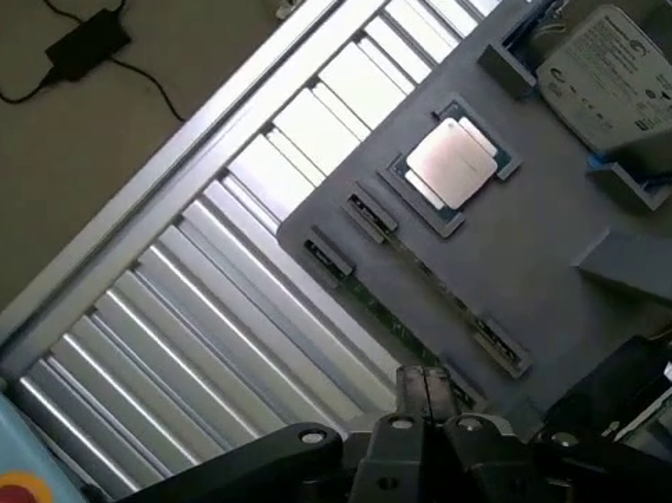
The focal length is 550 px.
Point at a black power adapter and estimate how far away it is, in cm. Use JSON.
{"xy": [87, 43], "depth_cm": 117.2}
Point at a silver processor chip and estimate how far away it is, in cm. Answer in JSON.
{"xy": [453, 161], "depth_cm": 31.2}
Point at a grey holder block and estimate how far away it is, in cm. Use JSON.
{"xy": [547, 234], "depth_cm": 32.6}
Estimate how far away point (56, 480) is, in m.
0.303
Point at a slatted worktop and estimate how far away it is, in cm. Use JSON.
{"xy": [214, 263], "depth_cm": 34.0}
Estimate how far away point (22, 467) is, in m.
0.300
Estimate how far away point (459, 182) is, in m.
0.312
